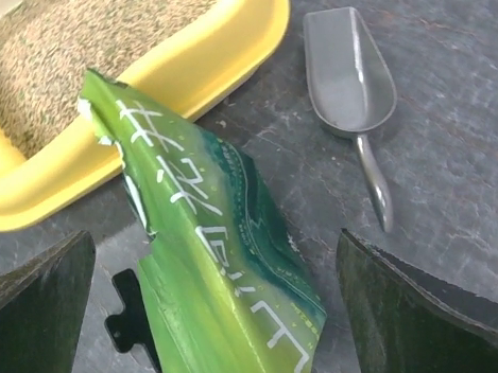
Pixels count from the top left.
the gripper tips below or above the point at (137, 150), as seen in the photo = below
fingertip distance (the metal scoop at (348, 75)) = 378 millimetres
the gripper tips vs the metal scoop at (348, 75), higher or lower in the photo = lower
